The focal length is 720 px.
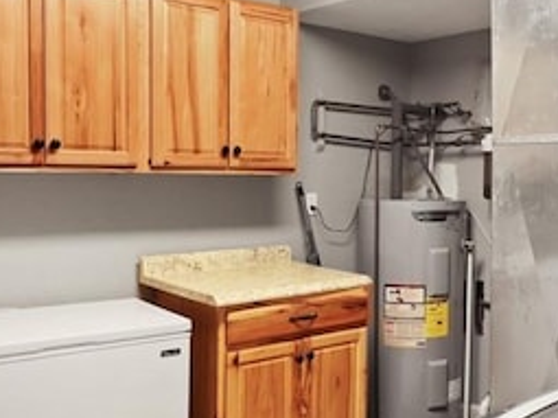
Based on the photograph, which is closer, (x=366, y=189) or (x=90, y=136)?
(x=90, y=136)

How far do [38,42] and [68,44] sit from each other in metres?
0.11

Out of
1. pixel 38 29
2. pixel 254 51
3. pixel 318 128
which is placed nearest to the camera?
pixel 38 29

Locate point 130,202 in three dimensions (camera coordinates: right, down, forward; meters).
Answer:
(-0.66, -0.03, 3.36)

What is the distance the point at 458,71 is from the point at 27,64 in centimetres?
230

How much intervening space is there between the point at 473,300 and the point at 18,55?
2.49m

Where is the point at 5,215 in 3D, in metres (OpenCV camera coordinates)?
(-1.10, 0.03, 3.06)

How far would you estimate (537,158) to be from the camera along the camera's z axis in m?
2.77

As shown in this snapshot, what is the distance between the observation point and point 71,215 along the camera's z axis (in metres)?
3.21

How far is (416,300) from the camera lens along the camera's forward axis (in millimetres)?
3653

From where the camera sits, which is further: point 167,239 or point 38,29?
point 167,239

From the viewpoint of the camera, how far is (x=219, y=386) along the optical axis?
2.89 metres

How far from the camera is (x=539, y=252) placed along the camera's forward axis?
2776 mm

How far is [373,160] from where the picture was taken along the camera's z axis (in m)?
4.15

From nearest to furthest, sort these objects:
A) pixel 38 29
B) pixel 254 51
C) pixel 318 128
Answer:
pixel 38 29 → pixel 254 51 → pixel 318 128

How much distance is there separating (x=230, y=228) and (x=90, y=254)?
715 mm

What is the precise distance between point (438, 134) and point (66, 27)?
215 cm

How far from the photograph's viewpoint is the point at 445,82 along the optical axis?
407 cm

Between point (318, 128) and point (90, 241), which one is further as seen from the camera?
point (318, 128)

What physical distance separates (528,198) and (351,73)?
155 cm

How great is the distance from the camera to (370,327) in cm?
388

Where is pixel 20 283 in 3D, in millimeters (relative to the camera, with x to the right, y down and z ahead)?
(-1055, 312, 3102)

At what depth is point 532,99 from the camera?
110 inches
